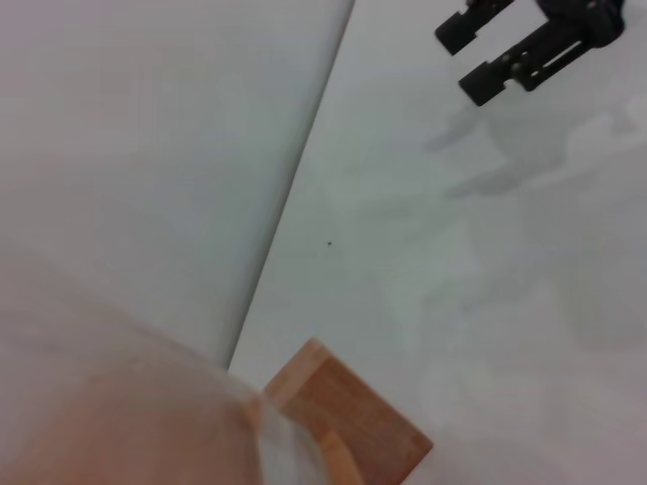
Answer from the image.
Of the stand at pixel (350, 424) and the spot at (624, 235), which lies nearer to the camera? stand at pixel (350, 424)
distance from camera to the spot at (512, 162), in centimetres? 39.6
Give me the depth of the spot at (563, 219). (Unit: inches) 14.1
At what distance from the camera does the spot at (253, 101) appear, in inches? 18.9
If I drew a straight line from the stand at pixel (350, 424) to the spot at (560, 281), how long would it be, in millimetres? 151
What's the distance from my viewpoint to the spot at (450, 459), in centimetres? 31.9
